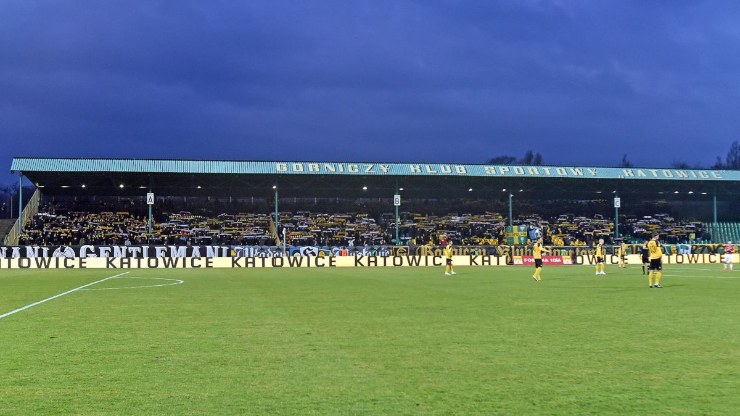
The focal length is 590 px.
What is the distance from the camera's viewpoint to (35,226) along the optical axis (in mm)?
59000

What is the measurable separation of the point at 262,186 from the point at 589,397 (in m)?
58.7

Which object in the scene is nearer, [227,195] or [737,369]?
[737,369]

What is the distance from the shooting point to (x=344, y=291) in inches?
818

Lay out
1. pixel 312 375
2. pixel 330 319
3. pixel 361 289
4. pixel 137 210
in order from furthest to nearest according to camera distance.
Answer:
pixel 137 210
pixel 361 289
pixel 330 319
pixel 312 375

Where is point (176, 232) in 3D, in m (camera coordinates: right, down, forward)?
(-21.04, 2.65, 64.31)

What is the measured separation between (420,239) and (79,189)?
37.4 m

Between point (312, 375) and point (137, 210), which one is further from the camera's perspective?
point (137, 210)

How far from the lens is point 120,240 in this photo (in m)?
59.9

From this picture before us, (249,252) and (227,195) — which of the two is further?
(227,195)

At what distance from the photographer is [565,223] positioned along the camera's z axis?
72312mm

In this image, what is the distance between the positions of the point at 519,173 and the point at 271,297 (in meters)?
43.2

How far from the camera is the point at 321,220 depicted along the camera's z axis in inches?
2761

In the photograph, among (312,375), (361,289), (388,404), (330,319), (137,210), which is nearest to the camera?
(388,404)

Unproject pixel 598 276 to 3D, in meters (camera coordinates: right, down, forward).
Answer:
(11.41, 3.43, 29.50)

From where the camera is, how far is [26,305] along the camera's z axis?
16.0m

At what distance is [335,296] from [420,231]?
2075 inches

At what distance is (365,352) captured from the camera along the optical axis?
29.5ft

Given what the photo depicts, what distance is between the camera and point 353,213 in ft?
235

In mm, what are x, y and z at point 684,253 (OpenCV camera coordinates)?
(26988, 3946, 50750)

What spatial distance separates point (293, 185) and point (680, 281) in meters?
43.2

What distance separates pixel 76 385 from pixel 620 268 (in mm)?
38846

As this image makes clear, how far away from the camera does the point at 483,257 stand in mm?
47594
